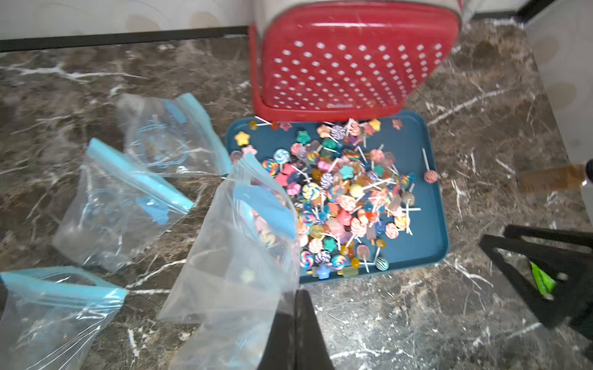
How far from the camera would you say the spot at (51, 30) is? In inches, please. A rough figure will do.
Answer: 14 in.
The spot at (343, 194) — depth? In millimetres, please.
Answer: It's about 330 mm away.
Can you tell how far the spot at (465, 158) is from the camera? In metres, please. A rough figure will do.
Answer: Roughly 0.41 m from the viewpoint.
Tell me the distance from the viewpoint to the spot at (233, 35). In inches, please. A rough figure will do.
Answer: It's 16 in away.
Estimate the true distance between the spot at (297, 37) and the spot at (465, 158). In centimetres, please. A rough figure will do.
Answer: Close to 40 cm.
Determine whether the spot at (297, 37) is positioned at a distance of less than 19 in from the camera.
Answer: Yep
